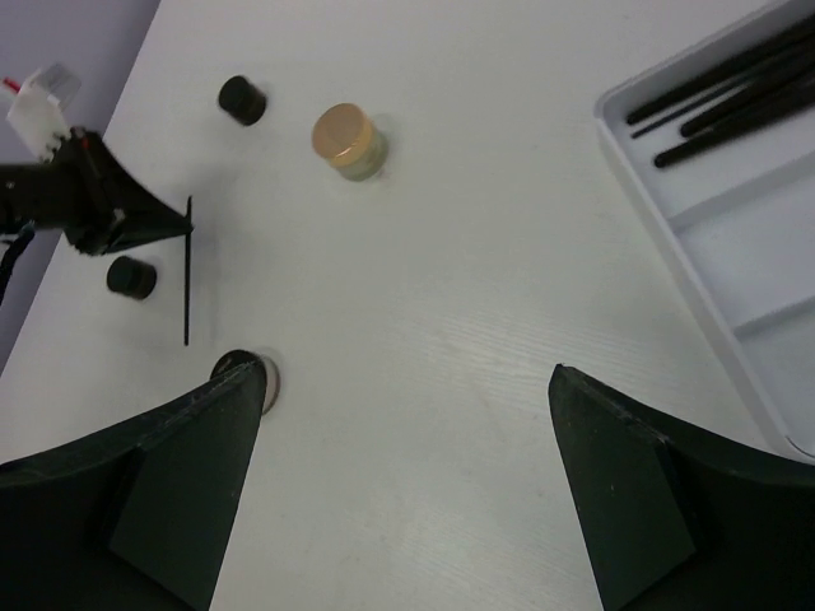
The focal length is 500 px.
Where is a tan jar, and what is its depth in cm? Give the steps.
Position in the image: (347, 139)
Edges: (323, 115), (378, 170)
Apparent size = √((378 − 323)² + (170 − 115)²) = 78 px
Actual size ≈ 7.0 cm
Distance from the camera = focal length × actual size ÷ apparent size = 500 × 7.0 ÷ 78 = 44.9 cm
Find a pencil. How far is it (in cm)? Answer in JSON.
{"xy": [187, 270], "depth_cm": 55.2}
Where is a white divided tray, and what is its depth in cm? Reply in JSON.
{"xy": [764, 320], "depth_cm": 30.3}
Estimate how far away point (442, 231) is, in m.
0.429
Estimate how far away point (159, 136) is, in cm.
64.3
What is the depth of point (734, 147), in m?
0.343
